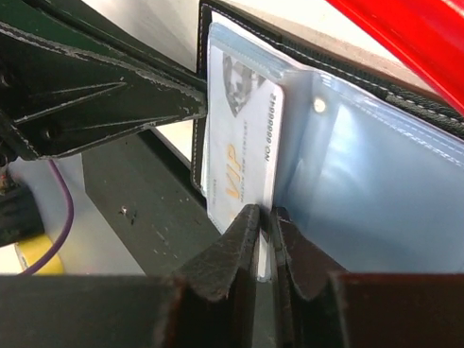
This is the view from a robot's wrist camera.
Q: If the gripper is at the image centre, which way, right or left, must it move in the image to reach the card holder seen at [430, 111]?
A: right
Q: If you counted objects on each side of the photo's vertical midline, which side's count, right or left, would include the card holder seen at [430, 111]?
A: right
